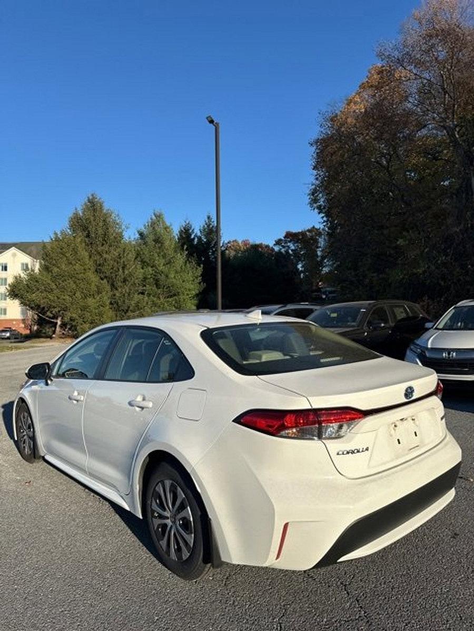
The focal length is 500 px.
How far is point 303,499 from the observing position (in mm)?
2463

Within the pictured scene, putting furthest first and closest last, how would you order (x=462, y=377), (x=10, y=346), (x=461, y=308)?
(x=10, y=346) → (x=461, y=308) → (x=462, y=377)

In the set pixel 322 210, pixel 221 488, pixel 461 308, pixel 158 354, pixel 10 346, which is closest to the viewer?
pixel 221 488

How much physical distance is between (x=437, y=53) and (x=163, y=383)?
72.7 ft

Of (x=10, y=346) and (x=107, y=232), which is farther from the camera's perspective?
(x=107, y=232)

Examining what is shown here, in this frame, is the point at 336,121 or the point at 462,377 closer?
the point at 462,377

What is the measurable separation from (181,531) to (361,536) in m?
1.04

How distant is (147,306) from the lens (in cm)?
3462

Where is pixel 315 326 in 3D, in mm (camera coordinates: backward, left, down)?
(-4074, -646, 89)

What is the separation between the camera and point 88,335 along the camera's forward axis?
14.2ft

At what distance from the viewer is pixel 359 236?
2512 centimetres

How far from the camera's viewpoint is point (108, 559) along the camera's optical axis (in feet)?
10.5

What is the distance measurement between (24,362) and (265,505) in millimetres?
15206

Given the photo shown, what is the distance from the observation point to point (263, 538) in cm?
249

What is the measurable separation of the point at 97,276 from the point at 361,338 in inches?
1037

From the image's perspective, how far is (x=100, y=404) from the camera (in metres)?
3.65

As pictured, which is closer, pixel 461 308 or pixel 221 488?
pixel 221 488

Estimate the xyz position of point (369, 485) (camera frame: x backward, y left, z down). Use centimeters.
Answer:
(-257, -69, 88)

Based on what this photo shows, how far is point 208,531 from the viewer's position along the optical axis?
274 centimetres

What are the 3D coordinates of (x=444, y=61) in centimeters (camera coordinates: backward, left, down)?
(-2019, -843, -1034)

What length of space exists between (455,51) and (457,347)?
699 inches

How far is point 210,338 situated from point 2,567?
194 cm

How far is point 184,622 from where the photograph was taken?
2.54m
